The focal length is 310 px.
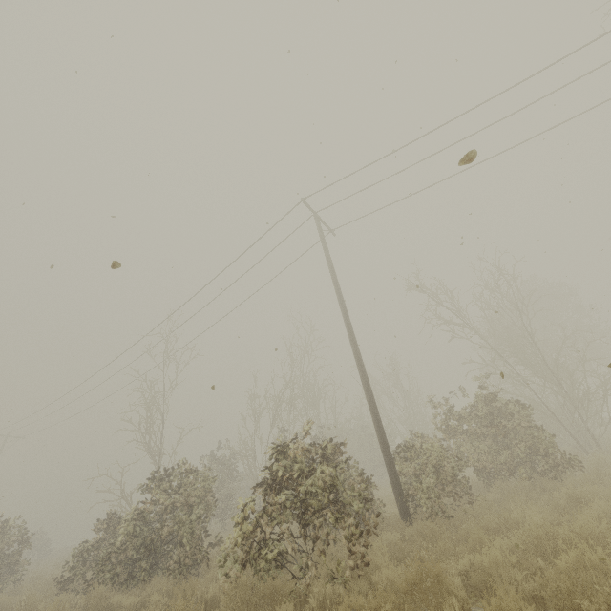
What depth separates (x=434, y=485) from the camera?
902 centimetres

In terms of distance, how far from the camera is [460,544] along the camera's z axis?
6.36 m

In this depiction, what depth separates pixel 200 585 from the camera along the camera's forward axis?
25.0 ft

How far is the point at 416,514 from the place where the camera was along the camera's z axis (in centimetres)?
863

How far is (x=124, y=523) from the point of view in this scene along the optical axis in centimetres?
965

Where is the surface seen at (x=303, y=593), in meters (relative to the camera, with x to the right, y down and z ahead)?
(-0.04, 5.12, 5.44)

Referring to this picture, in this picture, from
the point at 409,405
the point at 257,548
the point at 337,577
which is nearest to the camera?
the point at 337,577

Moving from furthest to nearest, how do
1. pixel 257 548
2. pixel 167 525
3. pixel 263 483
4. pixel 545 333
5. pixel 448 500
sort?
1. pixel 545 333
2. pixel 448 500
3. pixel 167 525
4. pixel 263 483
5. pixel 257 548

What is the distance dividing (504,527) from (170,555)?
374 inches

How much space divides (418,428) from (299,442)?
66.1ft

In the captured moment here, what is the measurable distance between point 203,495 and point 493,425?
10.4 meters

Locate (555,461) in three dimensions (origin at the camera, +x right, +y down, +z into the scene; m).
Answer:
(7.71, 4.82, 9.43)

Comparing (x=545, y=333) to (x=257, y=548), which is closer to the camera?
(x=257, y=548)

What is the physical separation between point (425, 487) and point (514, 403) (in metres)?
5.54

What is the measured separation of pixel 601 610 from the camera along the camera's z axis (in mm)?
3082

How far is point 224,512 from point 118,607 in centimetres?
1146

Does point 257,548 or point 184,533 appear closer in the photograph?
point 257,548

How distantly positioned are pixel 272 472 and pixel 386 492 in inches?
501

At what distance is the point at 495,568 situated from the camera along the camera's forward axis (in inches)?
175

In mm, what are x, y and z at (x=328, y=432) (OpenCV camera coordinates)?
(1855, 10110, 24234)

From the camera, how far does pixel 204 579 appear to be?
7.87 m

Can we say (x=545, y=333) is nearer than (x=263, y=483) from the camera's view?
No

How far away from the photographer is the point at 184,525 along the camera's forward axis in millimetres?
8719
